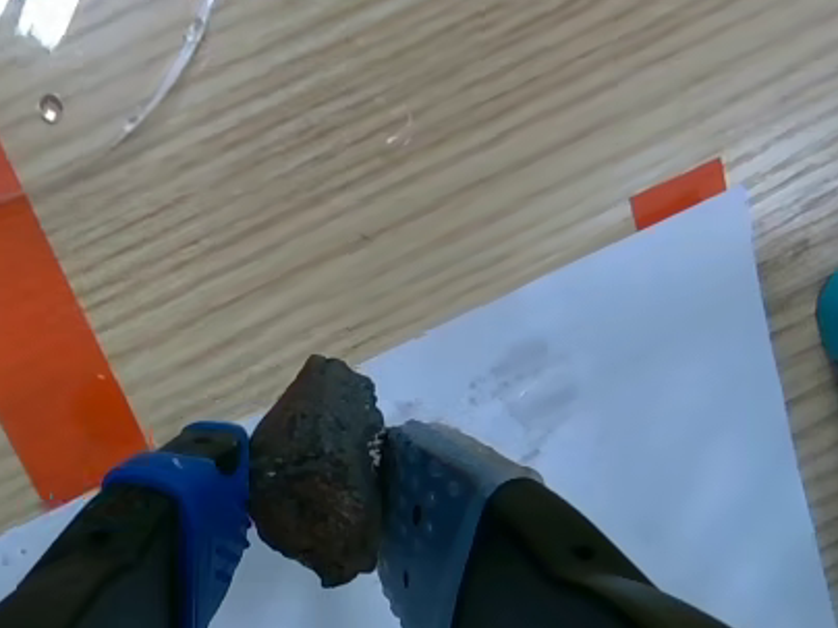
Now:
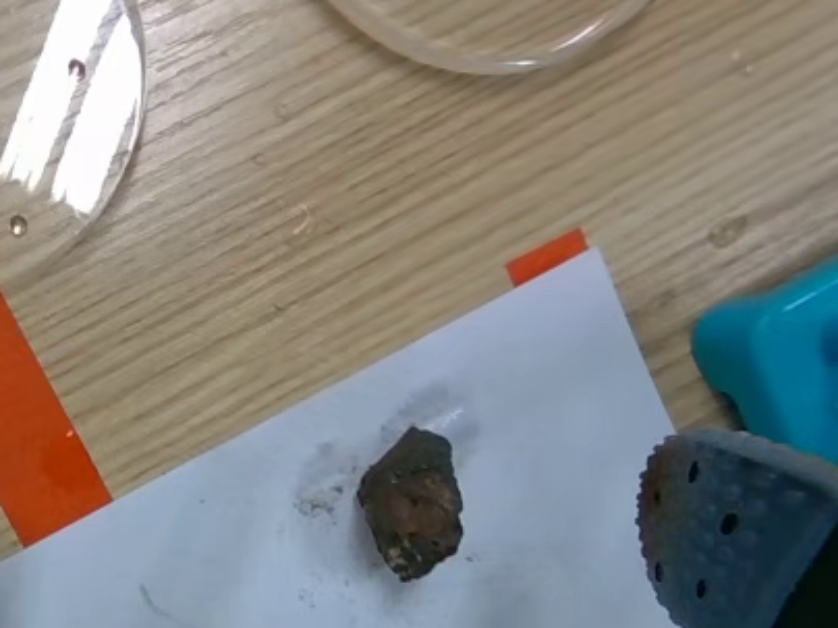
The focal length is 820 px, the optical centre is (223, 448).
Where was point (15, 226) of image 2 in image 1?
[47, 110]
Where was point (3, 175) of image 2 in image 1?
[32, 38]
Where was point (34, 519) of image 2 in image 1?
[59, 477]
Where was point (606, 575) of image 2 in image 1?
[686, 557]
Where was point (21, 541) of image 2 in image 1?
[45, 503]
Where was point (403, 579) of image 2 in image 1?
hidden
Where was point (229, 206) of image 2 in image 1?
[316, 101]
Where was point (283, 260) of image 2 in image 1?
[375, 175]
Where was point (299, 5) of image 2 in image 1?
out of view
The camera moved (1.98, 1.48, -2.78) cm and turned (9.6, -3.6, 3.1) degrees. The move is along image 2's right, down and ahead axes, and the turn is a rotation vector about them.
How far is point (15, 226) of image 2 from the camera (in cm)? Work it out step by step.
In image 1: (47, 110)
Lens distortion: small
Corrected for the turn = (47, 110) rotated by (-9.6, 3.6, -3.1) degrees = (95, 272)
Parallax in x = 95 − 15 = 80 px
Pixels from centre = 95 − 223 = -128 px
Depth = (focal length × move right − pixels from centre × move ahead) / parallax = (820 × 1.98 − (-128) × (-2.78)) / 80 = (1623.6 − 355.84) / 80 = 1267.76 / 80 = 15.8 cm
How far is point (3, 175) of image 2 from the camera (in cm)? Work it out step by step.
In image 1: (32, 38)
Lens distortion: small
Corrected for the turn = (32, 38) rotated by (-9.6, 3.6, -3.1) degrees = (79, 210)
Parallax in x = 79 − 3 = 76 px
Pixels from centre = 79 − 223 = -144 px
Depth = (focal length × move right − pixels from centre × move ahead) / parallax = (820 × 1.98 − (-144) × (-2.78)) / 76 = (1623.6 − 400.32) / 76 = 1223.28 / 76 = 16.1 cm
